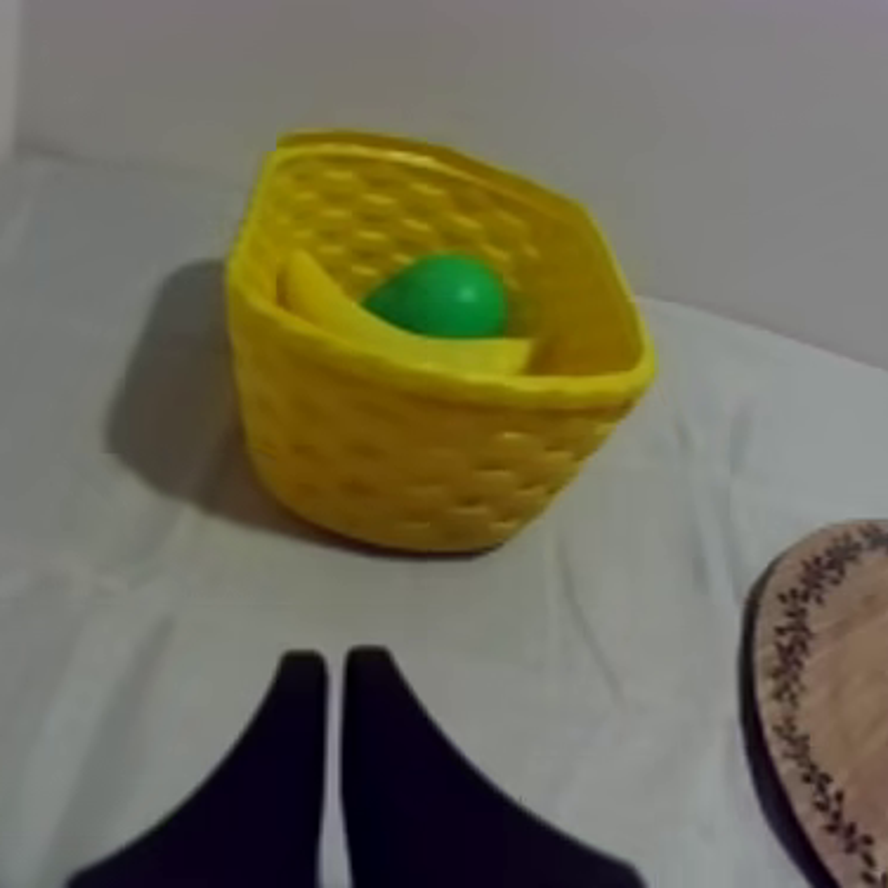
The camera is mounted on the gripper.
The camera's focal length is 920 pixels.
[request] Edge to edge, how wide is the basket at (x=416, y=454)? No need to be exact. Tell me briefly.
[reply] Just about 17 cm.
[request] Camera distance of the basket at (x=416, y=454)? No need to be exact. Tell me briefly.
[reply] Depth: 38 cm.
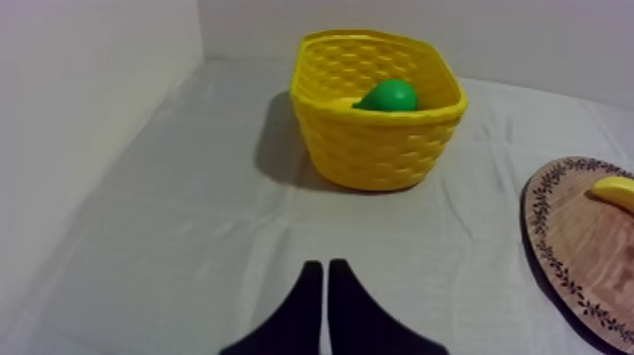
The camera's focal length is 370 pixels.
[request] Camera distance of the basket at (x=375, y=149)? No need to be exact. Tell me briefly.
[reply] Depth: 37 cm.
